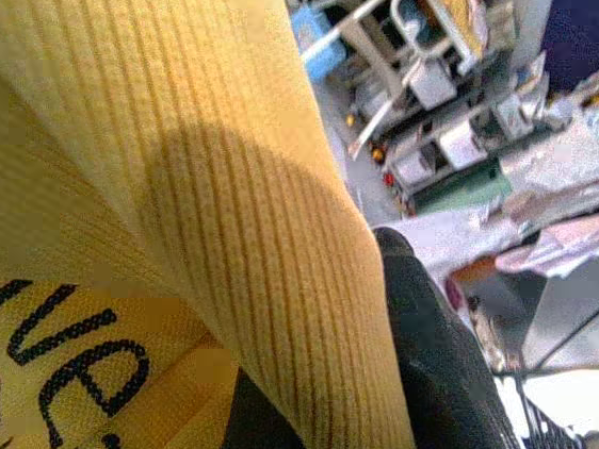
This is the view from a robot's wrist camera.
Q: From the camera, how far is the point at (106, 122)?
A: 0.06 m
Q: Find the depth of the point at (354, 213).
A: 0.06 m
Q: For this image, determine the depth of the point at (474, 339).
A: 0.07 m
